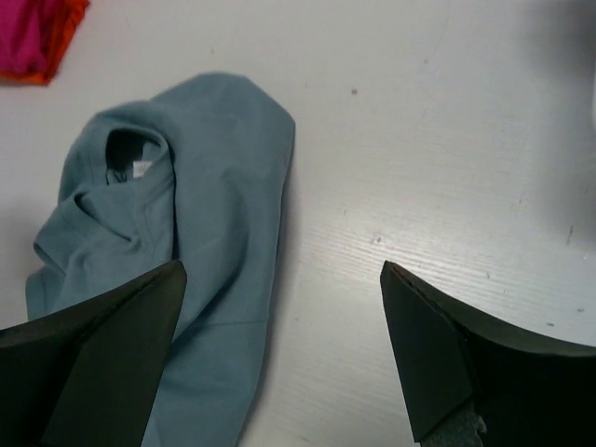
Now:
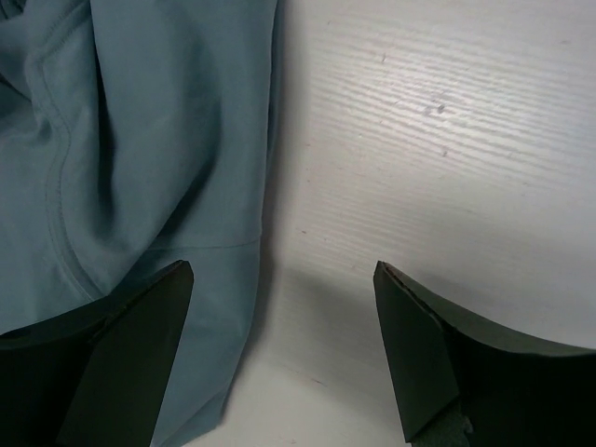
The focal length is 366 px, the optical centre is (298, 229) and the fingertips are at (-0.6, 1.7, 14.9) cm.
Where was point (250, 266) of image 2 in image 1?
[259, 338]
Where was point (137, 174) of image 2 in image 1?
[194, 271]
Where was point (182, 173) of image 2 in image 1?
[222, 273]
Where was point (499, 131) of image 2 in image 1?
[412, 252]
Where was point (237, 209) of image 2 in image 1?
[253, 298]
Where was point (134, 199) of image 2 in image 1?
[189, 288]
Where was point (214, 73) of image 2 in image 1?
[247, 216]
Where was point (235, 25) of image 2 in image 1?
[261, 191]
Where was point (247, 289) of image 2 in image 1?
[256, 357]
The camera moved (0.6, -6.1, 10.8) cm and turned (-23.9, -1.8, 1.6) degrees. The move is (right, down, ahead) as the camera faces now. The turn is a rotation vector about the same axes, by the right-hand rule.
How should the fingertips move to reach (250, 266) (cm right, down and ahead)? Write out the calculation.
In image 1: (259, 338)
Lens distortion: small
Corrected for the turn = (259, 338) rotated by (23.9, 1.8, -1.6) degrees = (273, 183)
Disparity in y = 183 − 266 = -83 px
Pixels from centre = 183 − 229 = -46 px
Depth = (focal length × move down − pixels from centre × move ahead) ÷ disparity = (366 × (-6.1) − (-46) × 10.8) ÷ (-83) = (-2232.6 − (-496.8)) ÷ (-83) = -1735.8 ÷ (-83) = 20.9 cm
Right of the camera = (x − centre x) × depth ÷ focal length = (250 − 298) × 20.9 ÷ 366 = -2.7 cm
Down from the camera = (y − centre y) × depth ÷ focal length = (266 − 229) × 20.9 ÷ 366 = 2.1 cm
From the fingertips = (right, down, depth) − fingertips = (-2.7, 2.1, 20.9) − (-0.6, 1.7, 14.9) = (-2.1, 0.4, 6.0) cm
Between the fingers? no
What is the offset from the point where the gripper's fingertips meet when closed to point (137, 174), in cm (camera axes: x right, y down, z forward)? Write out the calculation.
In image 1: (194, 271)
Lens distortion: small
Corrected for the turn = (194, 271) rotated by (23.9, 1.8, -1.6) degrees = (202, 118)
Disparity in x = 202 − 137 = 65 px
Pixels from centre = 202 − 298 = -96 px
Depth = (focal length × move right − pixels from centre × move ahead) ÷ disparity = (366 × 0.6 − (-96) × 10.8) ÷ 65 = (219.6 − (-1036.8)) ÷ 65 = 1256.4 ÷ 65 = 19.3 cm
Right of the camera = (x − centre x) × depth ÷ focal length = (137 − 298) × 19.3 ÷ 366 = -8.5 cm
Down from the camera = (y − centre y) × depth ÷ focal length = (174 − 229) × 19.3 ÷ 366 = -2.9 cm
From the fingertips = (right, down, depth) − fingertips = (-8.5, -2.9, 19.3) − (-0.6, 1.7, 14.9) = (-7.9, -4.6, 4.4) cm
Between the fingers? no
